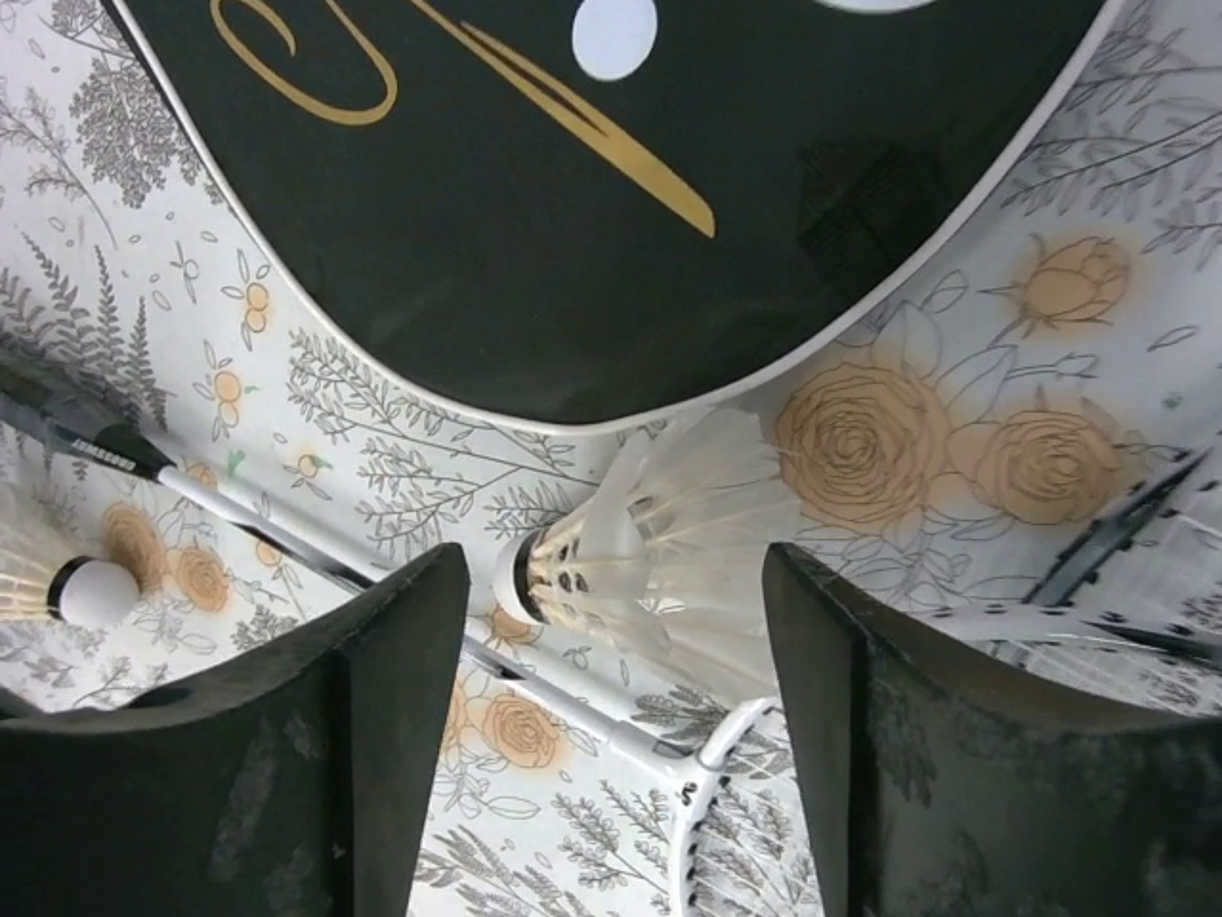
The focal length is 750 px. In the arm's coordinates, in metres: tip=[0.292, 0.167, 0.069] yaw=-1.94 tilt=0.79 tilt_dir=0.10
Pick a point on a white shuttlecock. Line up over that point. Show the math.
White shuttlecock: at (52, 581)
Going straight down, the gripper lands at: (655, 534)
Gap right in the picture ≈ -0.255 m
Gap up in the picture ≈ -0.048 m
Picture right, in the arm's axes = (cos(yaw), sin(yaw)) = (cos(-1.94), sin(-1.94)) = (-0.361, -0.933)
Picture up, in the arm's axes = (-sin(yaw), cos(yaw)) = (0.933, -0.361)
Move = gap right × picture right + gap up × picture up = -0.255 × (-0.361, -0.933) + (-0.048) × (0.933, -0.361) = (0.047, 0.255) m
New position = tip + move = (0.292, 0.167) + (0.047, 0.255) = (0.339, 0.422) m
Length of the move = √(0.047² + 0.255²) = 0.259 m
Already lined up (within 0.02 m)? 0.259 ≥ 0.02, so no
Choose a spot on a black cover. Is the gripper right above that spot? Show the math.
Black cover: at (531, 281)
Going straight down, the gripper lands at: (655, 534)
Gap right in the picture ≈ -0.039 m
Gap up in the picture ≈ 0.058 m
Picture right, in the arm's axes = (cos(yaw), sin(yaw)) = (cos(-1.94), sin(-1.94)) = (-0.361, -0.933)
Picture up, in the arm's axes = (-sin(yaw), cos(yaw)) = (0.933, -0.361)
Move = gap right × picture right + gap up × picture up = -0.039 × (-0.361, -0.933) + 0.058 × (0.933, -0.361) = (0.068, 0.015) m
New position = tip + move = (0.292, 0.167) + (0.068, 0.015) = (0.360, 0.182) m
Length of the move = √(0.068² + 0.015²) = 0.070 m
Lined up (within 0.02 m)? 0.070 ≥ 0.02, so no
